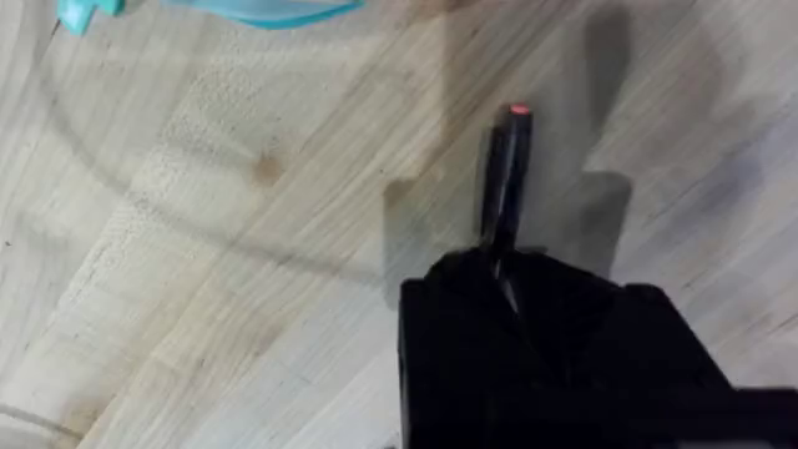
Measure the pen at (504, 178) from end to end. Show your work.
Physical size ≈ 6.4 cm
Edge pixels: (491, 260), (516, 104)
Size in the image = √((516 - 491)² + (260 - 104)²) = 158 px
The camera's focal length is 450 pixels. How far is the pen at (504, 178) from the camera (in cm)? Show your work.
Depth = focal length × physical size / size in the image = 450 × 6.4 / 158 = 18.2 cm
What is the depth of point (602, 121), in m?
0.18
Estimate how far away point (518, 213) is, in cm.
18.8
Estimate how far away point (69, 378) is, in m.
0.23
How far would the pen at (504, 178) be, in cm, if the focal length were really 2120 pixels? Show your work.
Depth = focal length × physical size / size in the image = 2120 × 6.4 / 158 = 85.9 cm
